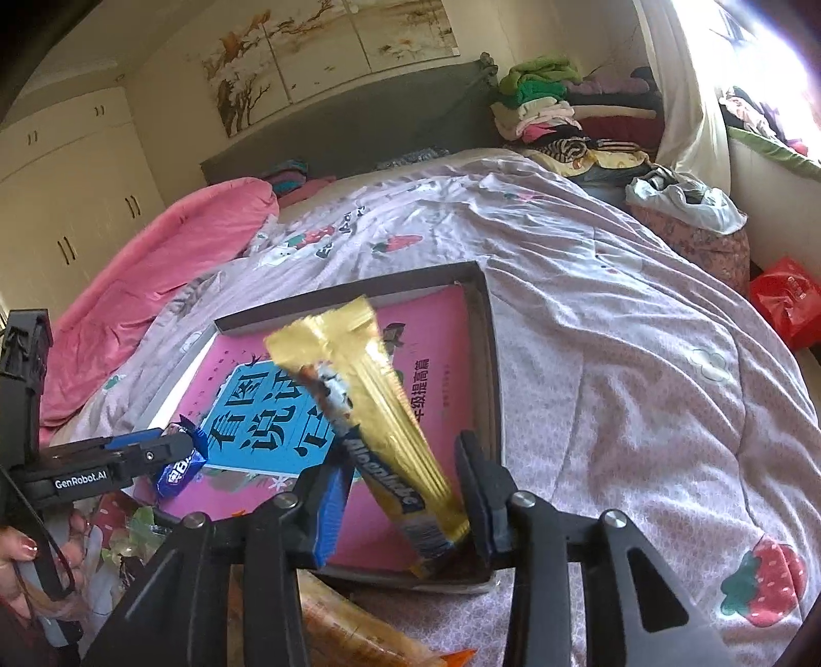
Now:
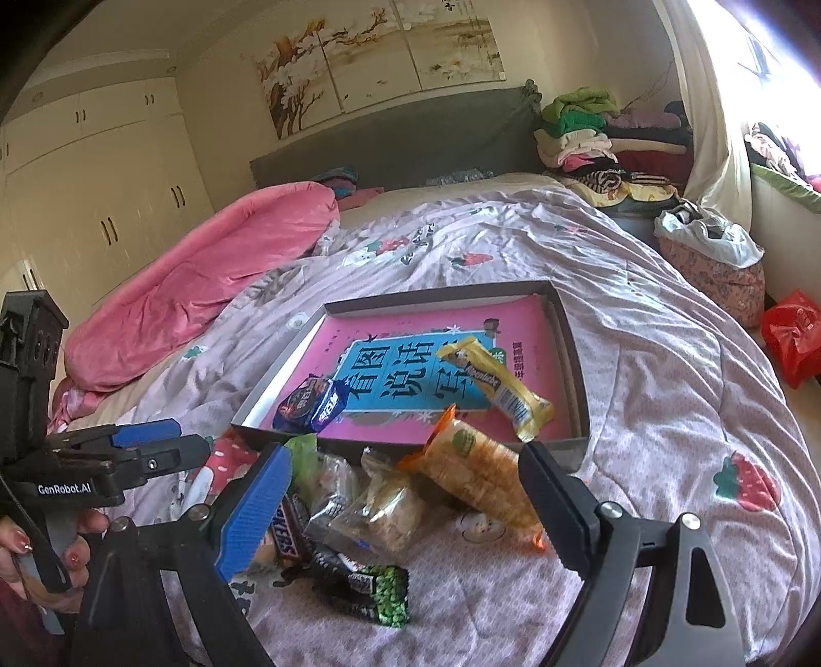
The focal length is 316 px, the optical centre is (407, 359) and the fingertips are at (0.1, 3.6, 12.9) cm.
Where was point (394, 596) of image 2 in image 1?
out of view
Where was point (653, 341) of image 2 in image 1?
[638, 348]
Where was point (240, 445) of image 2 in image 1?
[117, 503]
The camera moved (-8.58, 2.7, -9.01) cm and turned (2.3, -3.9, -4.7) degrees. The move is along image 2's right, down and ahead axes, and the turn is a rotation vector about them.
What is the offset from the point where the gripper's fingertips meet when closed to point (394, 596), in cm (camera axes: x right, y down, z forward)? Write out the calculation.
In image 1: out of view, so can't triangulate
Estimated depth: about 13.9 cm
Right of the camera: about -0.7 cm
Down from the camera: about 13.2 cm
Offset = (right, down, depth) - fingertips = (-0.7, 13.2, 13.9) - (0.1, 3.6, 12.9) = (-0.8, 9.6, 1.0) cm
Between the fingers? no
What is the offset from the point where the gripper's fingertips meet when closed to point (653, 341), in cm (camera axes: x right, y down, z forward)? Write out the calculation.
In image 1: (638, 348)
Lens distortion: too large to triangulate
Estimated depth: about 22.8 cm
Right of the camera: about 23.1 cm
Down from the camera: about -1.6 cm
Offset = (right, down, depth) - fingertips = (23.1, -1.6, 22.8) - (0.1, 3.6, 12.9) = (23.0, -5.2, 9.9) cm
Between the fingers? no
